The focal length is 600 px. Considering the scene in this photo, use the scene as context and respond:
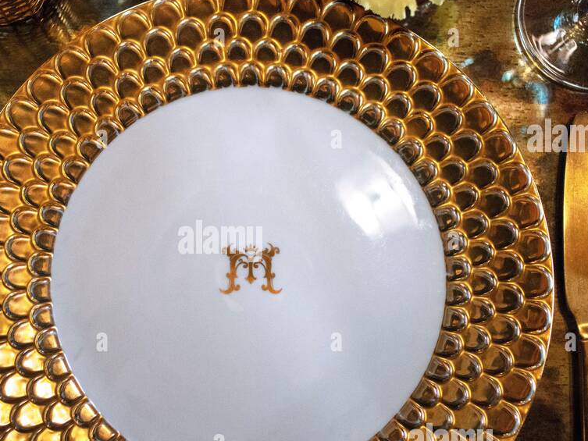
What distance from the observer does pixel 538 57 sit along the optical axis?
0.48 m

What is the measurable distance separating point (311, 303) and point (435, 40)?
223 millimetres

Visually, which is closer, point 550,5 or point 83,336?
point 83,336

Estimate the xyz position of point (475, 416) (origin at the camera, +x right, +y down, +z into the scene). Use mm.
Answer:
(115, 126, 389)

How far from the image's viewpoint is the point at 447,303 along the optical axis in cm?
40

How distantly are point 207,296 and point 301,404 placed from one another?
0.09 m

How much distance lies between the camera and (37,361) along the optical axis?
1.19 feet

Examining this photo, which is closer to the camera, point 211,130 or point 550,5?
point 211,130

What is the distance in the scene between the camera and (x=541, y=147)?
469mm

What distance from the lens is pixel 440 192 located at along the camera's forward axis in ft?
1.37

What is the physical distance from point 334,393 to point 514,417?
0.11 m

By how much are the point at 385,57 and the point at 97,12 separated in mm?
214

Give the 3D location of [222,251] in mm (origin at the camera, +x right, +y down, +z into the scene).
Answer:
(-48, 21, 395)

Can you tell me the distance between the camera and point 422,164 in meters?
0.42

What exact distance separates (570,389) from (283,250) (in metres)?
0.22

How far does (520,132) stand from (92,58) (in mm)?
311

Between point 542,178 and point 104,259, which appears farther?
point 542,178

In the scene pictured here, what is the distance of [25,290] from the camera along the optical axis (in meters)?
0.37

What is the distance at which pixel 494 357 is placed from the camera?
0.40m

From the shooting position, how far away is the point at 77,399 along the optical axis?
360 millimetres

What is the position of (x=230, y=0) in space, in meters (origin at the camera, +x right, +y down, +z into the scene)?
(-0.04, -0.15, 0.42)
